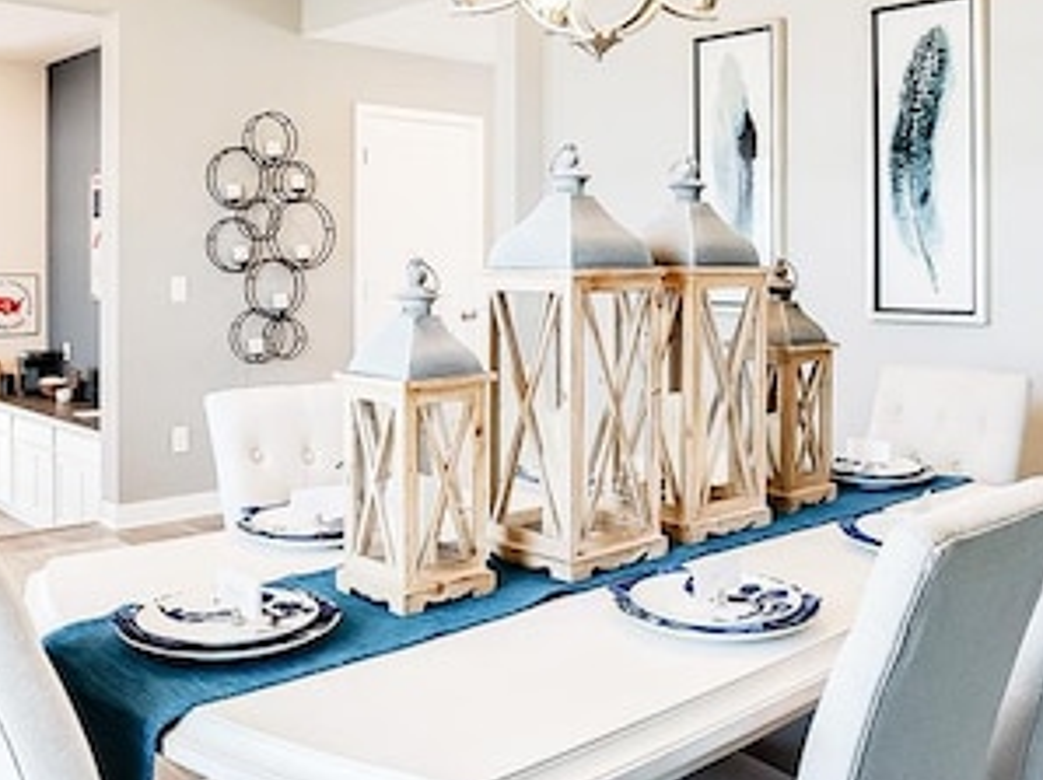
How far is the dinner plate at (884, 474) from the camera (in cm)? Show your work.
Edges: (832, 474), (936, 474)
Actual size ≈ 21.7 cm
Size in the image = 936 - 832 = 104 px
Focal length ≈ 1130 px
Depth = focal length × actual size / size in the image = 1130 × 21.7 / 104 = 235.8 cm
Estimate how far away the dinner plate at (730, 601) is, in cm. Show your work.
Edges: (612, 596), (820, 608)
Actual size ≈ 28.4 cm
Size in the image = √((820 - 612)² + (608 - 596)²) = 208 px
Depth = focal length × actual size / size in the image = 1130 × 28.4 / 208 = 154.3 cm
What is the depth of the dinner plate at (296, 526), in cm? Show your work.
Edges: (235, 520), (344, 530)
Actual size ≈ 19.0 cm
Size in the image = √((344 - 235)² + (530 - 520)²) = 109 px
Depth = focal length × actual size / size in the image = 1130 × 19.0 / 109 = 197.0 cm
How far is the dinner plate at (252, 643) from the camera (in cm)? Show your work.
Edges: (114, 624), (342, 621)
Actual size ≈ 28.0 cm
Size in the image = √((342 - 114)² + (624 - 621)²) = 228 px
Depth = focal length × actual size / size in the image = 1130 × 28.0 / 228 = 138.8 cm
